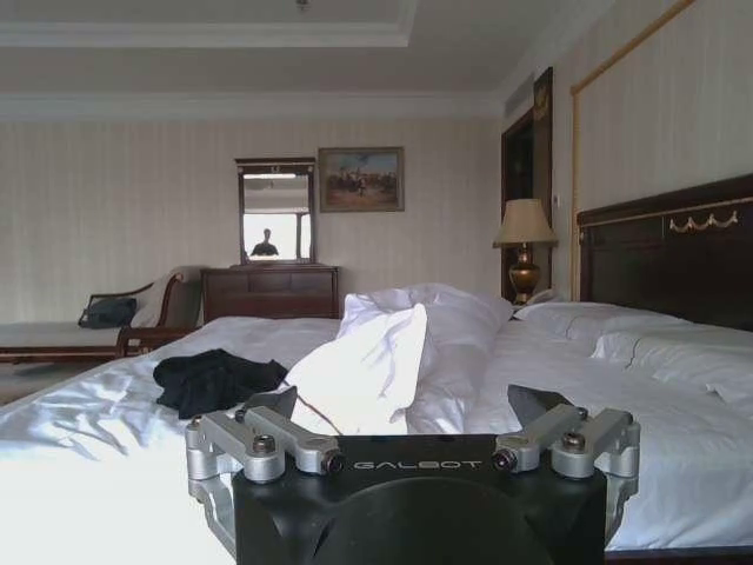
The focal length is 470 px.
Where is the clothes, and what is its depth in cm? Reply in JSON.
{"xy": [213, 379], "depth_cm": 102.3}
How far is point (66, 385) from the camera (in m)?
1.17
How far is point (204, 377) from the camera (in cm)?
102.9
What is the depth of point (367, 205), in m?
4.41
